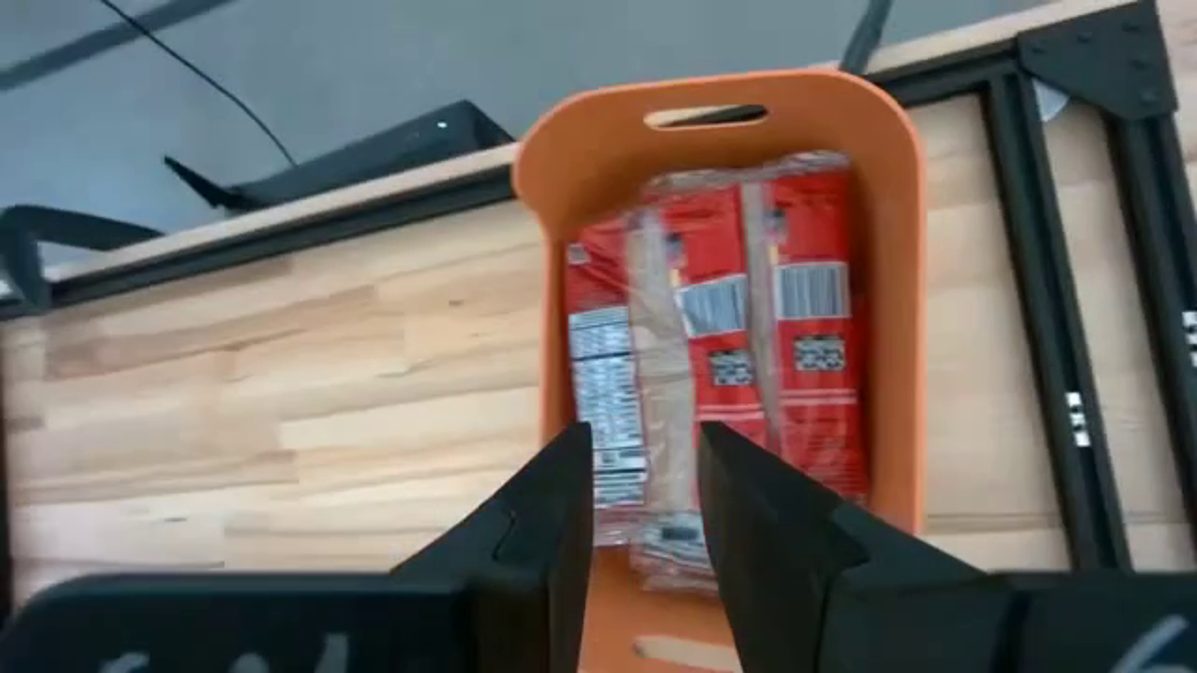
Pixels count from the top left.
Input: Give your best guess for how wide the barcode at (x=808, y=283) is.
Output: approx. 35 mm
Input: Report the depth value at the orange basket at (x=595, y=152).
Output: approx. 327 mm
Input: What is the distance between the camera and the barcode at (x=808, y=283)?
Output: approx. 300 mm
